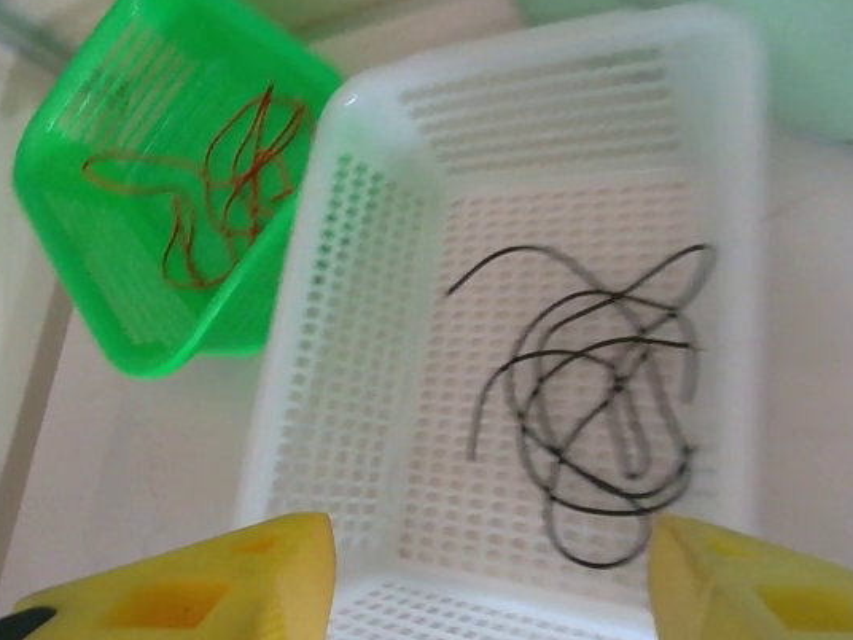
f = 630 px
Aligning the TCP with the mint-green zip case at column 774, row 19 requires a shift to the right.
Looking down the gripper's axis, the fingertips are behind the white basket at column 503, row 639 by 0.148 m.
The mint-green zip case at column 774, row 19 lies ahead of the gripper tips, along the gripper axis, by 0.255 m.
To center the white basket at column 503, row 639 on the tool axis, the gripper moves 0.008 m right and 0.223 m down.
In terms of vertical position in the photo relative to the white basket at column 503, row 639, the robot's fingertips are further up.
